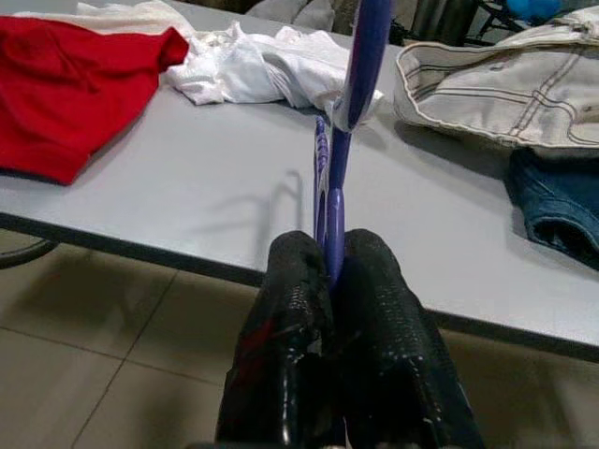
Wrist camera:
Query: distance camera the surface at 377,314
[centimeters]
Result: 6.3 centimeters.
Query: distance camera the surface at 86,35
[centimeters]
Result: 39.6 centimeters.
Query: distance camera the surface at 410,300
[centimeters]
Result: 6.7 centimeters.
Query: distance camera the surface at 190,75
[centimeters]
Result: 40.4 centimeters.
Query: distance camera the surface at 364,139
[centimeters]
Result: 38.7 centimeters.
